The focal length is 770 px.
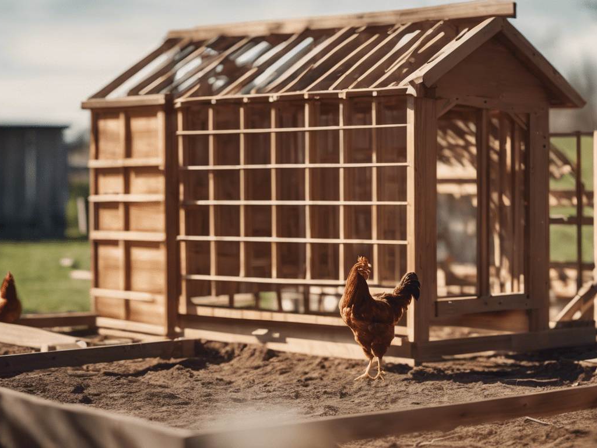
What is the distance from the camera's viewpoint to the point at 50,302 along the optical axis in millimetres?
15445

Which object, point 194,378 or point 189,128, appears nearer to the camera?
point 194,378

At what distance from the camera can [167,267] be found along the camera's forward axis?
9403 mm

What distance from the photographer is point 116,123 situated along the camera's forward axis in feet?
32.9

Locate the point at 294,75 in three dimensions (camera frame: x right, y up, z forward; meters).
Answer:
(-0.05, 1.76, 9.17)

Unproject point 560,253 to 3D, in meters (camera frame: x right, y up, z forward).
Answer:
(8.12, -0.91, 23.88)

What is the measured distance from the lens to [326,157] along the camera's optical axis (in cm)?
1088

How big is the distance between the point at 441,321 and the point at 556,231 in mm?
17206

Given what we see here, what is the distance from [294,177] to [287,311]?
9.17ft

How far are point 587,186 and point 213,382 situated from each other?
890 inches

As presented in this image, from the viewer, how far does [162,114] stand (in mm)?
9419

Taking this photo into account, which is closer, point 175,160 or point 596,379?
point 596,379

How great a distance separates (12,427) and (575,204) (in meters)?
7.85

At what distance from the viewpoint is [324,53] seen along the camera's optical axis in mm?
9569

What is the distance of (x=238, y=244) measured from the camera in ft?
33.7

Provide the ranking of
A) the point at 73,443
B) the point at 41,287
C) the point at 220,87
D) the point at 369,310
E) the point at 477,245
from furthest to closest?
the point at 41,287 > the point at 220,87 > the point at 477,245 > the point at 369,310 > the point at 73,443

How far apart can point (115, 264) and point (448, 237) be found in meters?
5.66

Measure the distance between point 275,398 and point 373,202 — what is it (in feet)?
7.90

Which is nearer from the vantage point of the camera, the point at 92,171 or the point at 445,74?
the point at 445,74

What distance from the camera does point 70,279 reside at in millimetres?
19377

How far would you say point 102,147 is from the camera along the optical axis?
10195mm

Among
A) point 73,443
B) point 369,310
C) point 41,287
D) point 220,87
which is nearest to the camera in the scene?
point 73,443

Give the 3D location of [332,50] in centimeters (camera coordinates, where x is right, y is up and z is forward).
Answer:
(41, 210, 933)
